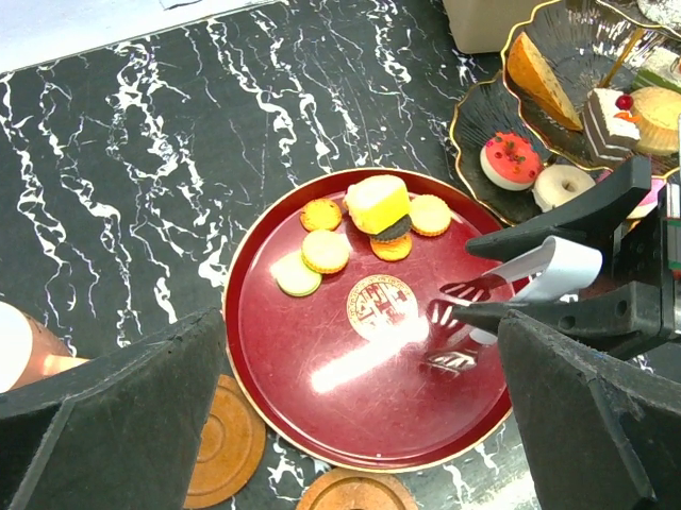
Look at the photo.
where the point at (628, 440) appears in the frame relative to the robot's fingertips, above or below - below
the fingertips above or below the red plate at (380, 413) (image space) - above
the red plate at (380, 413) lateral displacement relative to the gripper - right: 1.4 centimetres
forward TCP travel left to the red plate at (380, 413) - 7.7 centimetres
